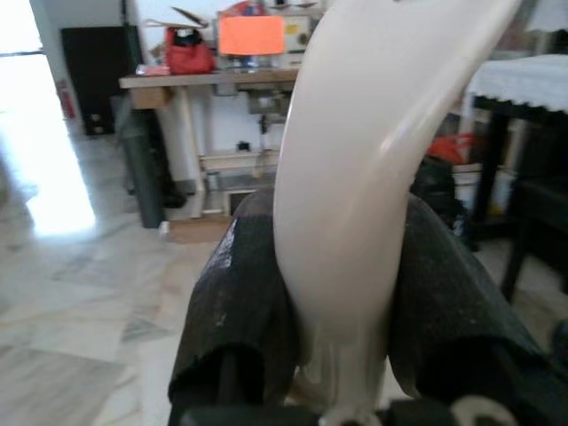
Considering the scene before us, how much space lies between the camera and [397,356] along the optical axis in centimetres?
6.4

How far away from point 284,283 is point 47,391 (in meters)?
1.195

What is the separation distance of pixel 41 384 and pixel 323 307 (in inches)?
48.18

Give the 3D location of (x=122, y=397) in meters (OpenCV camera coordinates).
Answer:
(-0.424, 0.496, 0.943)

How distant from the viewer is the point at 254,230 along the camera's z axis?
6.7 centimetres

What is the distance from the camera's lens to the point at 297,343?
65 mm

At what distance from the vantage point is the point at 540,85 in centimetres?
101.3

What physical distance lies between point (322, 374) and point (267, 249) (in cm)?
2.7

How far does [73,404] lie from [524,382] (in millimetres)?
1148

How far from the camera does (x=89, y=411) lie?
91.2cm

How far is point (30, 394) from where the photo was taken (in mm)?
954

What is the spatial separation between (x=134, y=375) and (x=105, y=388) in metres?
0.075

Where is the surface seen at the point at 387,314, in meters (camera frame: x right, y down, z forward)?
(0.018, 0.019, 0.063)

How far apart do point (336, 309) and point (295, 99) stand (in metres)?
0.038

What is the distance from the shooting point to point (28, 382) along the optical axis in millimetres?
984

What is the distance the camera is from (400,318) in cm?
6.2

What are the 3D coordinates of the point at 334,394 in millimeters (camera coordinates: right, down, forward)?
(10, 36, 70)

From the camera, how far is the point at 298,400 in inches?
2.84
